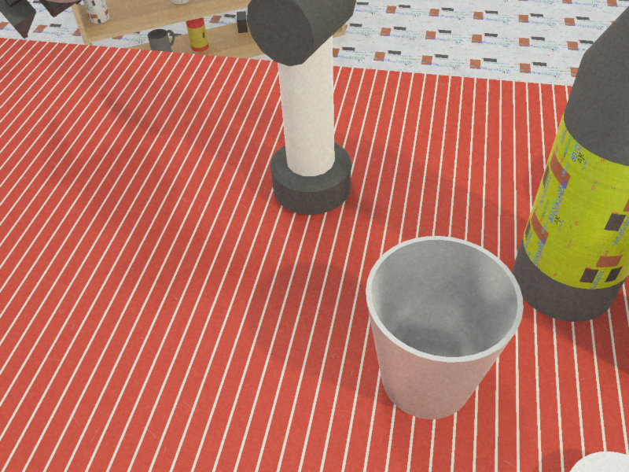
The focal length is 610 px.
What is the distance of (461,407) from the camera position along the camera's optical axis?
0.404m

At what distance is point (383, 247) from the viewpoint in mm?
500

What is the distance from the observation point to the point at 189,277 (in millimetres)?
487

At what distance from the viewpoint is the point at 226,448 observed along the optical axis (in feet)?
1.288

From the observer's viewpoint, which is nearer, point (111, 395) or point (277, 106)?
point (111, 395)

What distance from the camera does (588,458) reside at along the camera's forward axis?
361 millimetres

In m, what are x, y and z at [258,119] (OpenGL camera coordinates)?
(-0.057, 0.119, -0.619)

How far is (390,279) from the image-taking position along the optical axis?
0.383 m

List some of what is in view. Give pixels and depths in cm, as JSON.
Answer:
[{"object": "cup", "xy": [439, 319], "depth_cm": 42.0}]

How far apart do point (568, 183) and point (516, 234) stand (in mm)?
138

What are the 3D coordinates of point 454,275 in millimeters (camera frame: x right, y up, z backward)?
(90, -25, -391)

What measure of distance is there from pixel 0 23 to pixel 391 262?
2511 millimetres

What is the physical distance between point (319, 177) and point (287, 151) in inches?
1.35

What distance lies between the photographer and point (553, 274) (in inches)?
16.55

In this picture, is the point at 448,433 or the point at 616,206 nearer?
the point at 616,206

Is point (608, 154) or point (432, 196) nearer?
point (608, 154)

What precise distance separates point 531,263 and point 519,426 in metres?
0.114

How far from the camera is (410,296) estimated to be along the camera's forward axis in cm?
40.5
